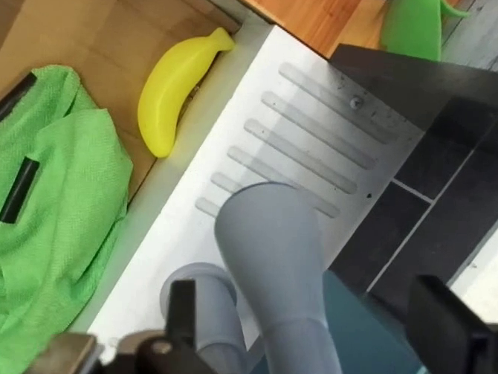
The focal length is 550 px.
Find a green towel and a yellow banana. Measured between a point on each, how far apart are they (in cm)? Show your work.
Green towel: pixel (53, 204), depth ≈ 37.6 cm
Yellow banana: pixel (172, 91), depth ≈ 37.8 cm
Offset in the image plane ≈ 11.3 cm
Depth offset = 37.8 - 37.6 = 0.2 cm
Distance = sqrt(offset in the image plane^2 + depth offset^2) = sqrt(11.3^2 + 0.2^2) = 11.3 cm
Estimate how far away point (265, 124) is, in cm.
32.1
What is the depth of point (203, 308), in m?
0.302
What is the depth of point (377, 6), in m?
0.304
